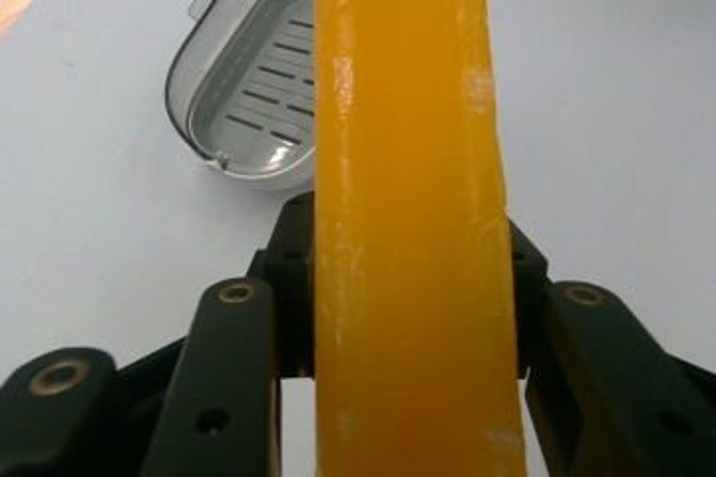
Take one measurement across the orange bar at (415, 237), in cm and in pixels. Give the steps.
Real span ≈ 3.4 cm
Endpoints: (315, 242), (510, 234)
Span in the image = sqrt((510 - 315)^2 + (242 - 234)^2) = 195 px
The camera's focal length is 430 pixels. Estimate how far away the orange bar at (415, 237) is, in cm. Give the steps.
Distance = focal length * real span / span in the image = 430 * 3.4 / 195 = 7.5 cm
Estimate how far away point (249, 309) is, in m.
0.073
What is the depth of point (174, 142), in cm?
25.8
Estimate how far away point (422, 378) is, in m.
0.070
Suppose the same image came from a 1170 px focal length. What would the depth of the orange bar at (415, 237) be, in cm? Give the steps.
Distance = focal length * real span / span in the image = 1170 * 3.4 / 195 = 20.4 cm
